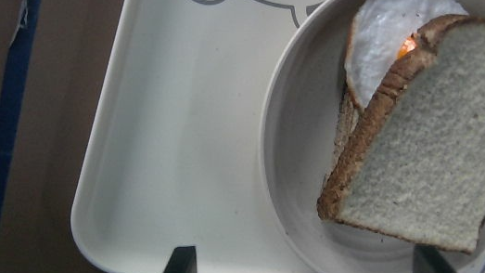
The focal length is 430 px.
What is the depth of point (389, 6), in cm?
24.4
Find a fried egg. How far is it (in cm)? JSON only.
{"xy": [392, 14], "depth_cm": 24.4}
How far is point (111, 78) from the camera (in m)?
0.216
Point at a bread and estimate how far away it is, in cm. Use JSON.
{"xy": [426, 156], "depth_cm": 24.7}
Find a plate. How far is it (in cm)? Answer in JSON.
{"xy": [370, 263], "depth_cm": 28.7}
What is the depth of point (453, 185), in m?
0.258
